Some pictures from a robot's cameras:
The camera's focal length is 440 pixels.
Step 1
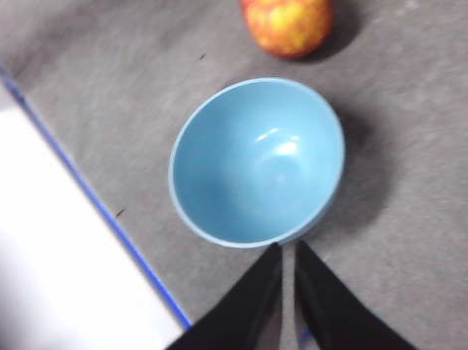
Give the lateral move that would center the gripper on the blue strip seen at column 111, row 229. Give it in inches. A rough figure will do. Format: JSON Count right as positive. {"right_in": -6}
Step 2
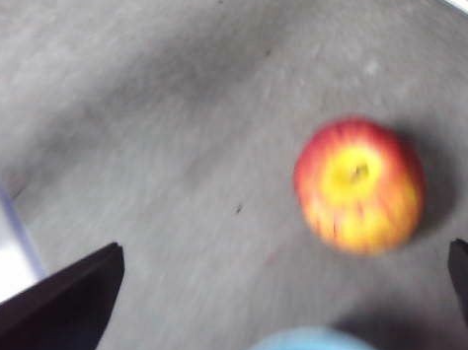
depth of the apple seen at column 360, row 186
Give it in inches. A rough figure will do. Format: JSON {"estimate_in": 9}
